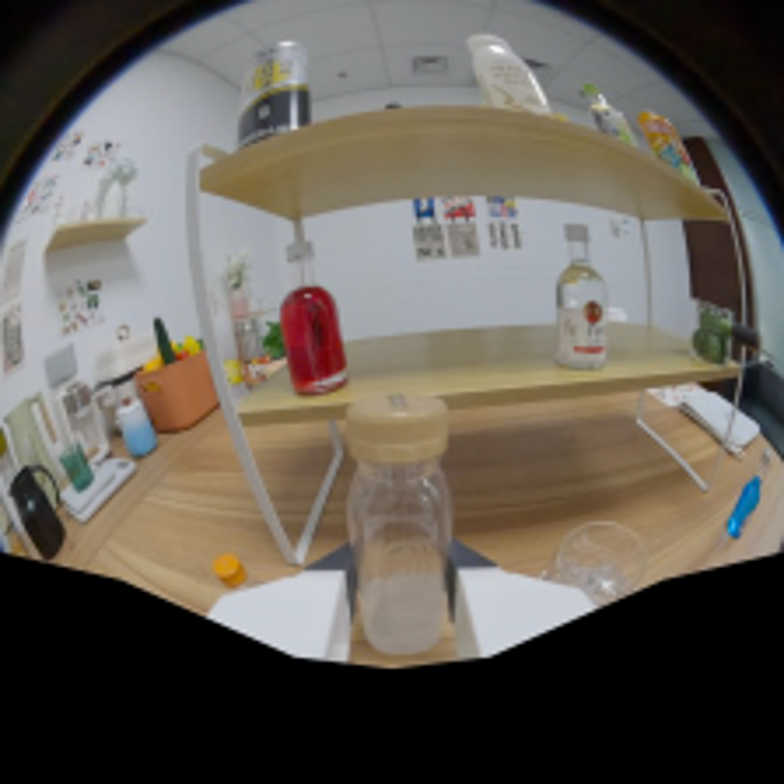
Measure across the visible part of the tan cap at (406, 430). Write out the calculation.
Physical size ≈ 2.9 cm
Endpoints: (348, 430), (446, 430)
Apparent size = 446 - 348 = 98 px
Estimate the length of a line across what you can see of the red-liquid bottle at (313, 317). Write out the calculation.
Physical size ≈ 3.8 cm
Endpoints: (280, 323), (339, 313)
Apparent size = sqrt((339 - 280)^2 + (323 - 313)^2) = 60 px
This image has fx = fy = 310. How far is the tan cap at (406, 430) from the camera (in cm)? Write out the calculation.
Depth = focal length * physical size / apparent size = 310 * 2.9 / 98 = 9.2 cm
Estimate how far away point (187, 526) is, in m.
0.286
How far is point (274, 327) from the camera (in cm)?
134.1
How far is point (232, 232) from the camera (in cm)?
129.2
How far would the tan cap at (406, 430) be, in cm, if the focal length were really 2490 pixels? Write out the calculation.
Depth = focal length * physical size / apparent size = 2490 * 2.9 / 98 = 73.7 cm
